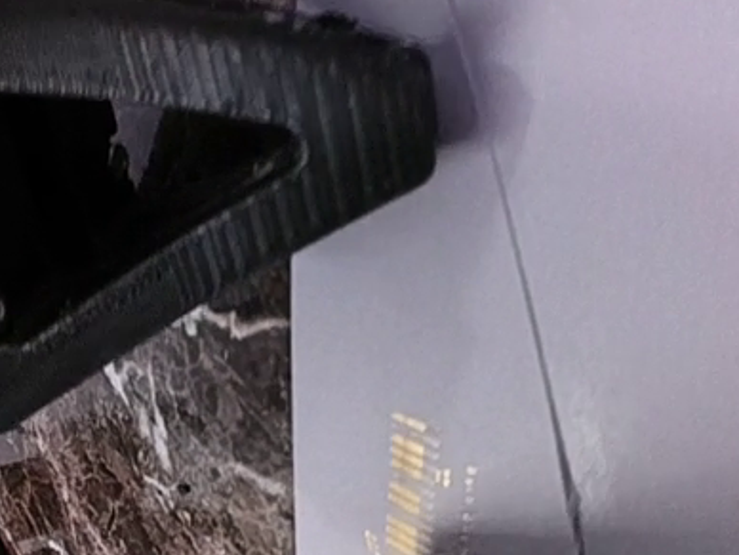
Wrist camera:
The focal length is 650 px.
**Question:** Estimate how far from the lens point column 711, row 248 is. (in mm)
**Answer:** Approximately 62 millimetres.

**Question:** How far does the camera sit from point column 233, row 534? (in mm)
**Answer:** The camera is 139 millimetres from point column 233, row 534.

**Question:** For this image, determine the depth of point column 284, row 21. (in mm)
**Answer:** Estimated at 72 millimetres.

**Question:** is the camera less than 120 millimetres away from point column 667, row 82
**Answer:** yes

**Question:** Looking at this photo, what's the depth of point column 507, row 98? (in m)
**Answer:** Roughly 0.078 metres from the viewpoint.

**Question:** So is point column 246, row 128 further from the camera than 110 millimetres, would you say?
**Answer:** no

